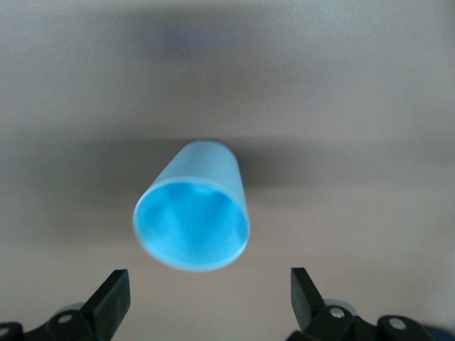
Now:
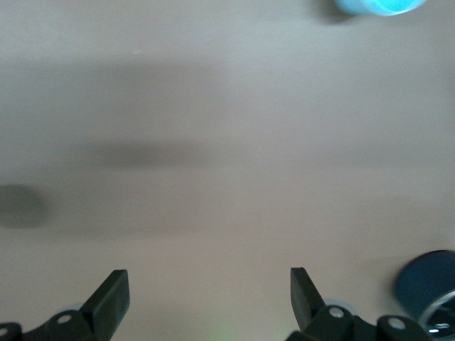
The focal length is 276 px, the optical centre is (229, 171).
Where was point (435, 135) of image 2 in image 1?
[376, 170]
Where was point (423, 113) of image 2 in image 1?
[347, 135]
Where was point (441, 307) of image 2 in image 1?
out of view
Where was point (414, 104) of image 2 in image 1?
[326, 121]
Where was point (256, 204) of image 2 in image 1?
[111, 263]
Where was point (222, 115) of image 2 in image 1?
[9, 150]
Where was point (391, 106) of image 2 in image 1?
[282, 126]
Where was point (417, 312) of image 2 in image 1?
out of view
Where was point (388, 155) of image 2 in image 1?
[296, 202]
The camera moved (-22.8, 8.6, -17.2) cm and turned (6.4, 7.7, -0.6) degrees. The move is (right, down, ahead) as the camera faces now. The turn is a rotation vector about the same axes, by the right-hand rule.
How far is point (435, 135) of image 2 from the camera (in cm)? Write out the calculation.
In image 1: (376, 170)
Lens distortion: small
Without the rotation = (376, 170) rotated by (-6.4, -7.7, 0.6) degrees = (332, 201)
Parallax in x = 332 - 435 = -103 px
Pixels from centre = 332 - 229 = 103 px
Depth = (focal length · move right - pixels from centre · move ahead) / parallax = (276 · (-22.8) - 103 · (-17.2)) / (-103) = (-6292.8 - (-1771.6)) / (-103) = -4521.2 / (-103) = 43.9 cm
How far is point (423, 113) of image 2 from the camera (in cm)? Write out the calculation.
In image 1: (347, 135)
Lens distortion: small
Without the rotation = (347, 135) rotated by (-6.4, -7.7, 0.6) degrees = (305, 168)
Parallax in x = 305 - 423 = -118 px
Pixels from centre = 305 - 229 = 76 px
Depth = (focal length · move right - pixels from centre · move ahead) / parallax = (276 · (-22.8) - 76 · (-17.2)) / (-118) = (-6292.8 - (-1307.2)) / (-118) = -4985.6 / (-118) = 42.3 cm
